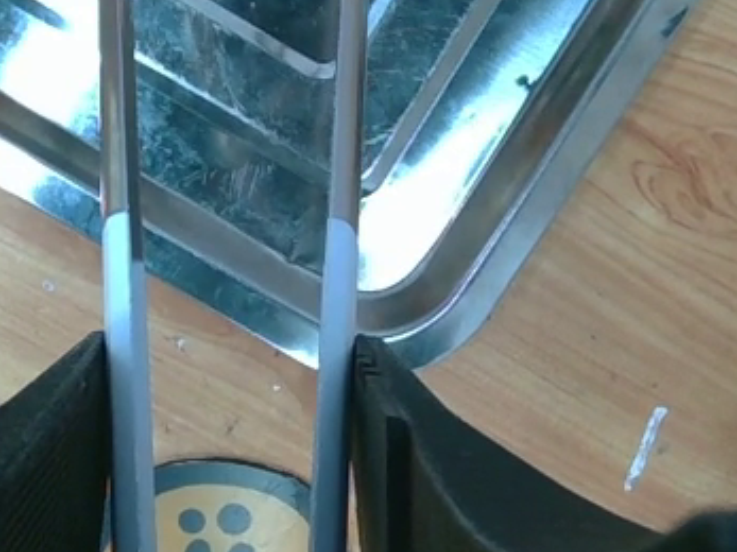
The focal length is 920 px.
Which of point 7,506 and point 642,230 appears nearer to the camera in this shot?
point 7,506

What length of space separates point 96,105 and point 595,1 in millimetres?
131

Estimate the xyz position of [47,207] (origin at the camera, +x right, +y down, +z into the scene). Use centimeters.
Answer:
(-8.4, -1.8, 23.2)

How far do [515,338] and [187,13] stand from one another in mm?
124

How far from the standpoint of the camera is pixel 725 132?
0.248m

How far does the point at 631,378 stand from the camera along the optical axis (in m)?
0.262

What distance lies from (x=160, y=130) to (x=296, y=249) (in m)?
0.048

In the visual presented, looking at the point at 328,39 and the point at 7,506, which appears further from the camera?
the point at 328,39

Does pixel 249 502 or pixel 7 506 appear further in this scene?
pixel 249 502

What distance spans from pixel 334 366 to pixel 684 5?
0.491ft

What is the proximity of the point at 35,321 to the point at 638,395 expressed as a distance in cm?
16.9

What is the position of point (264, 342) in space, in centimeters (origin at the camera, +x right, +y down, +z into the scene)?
(-2.9, 1.8, 25.2)

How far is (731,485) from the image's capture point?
27.1cm

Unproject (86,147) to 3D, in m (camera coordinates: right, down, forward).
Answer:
(-0.075, -0.034, 0.236)

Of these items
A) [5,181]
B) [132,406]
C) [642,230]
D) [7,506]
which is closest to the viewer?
[7,506]

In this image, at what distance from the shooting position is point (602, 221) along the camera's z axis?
0.823 feet

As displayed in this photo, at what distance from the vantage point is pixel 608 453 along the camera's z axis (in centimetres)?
26.6

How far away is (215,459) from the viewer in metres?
0.260

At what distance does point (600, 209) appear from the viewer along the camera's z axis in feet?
0.821

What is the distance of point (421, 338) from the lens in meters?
0.247

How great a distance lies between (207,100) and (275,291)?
54 mm

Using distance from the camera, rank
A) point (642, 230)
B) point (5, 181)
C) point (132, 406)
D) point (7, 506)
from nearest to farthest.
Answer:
point (7, 506) → point (132, 406) → point (5, 181) → point (642, 230)

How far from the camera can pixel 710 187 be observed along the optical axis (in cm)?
25.1
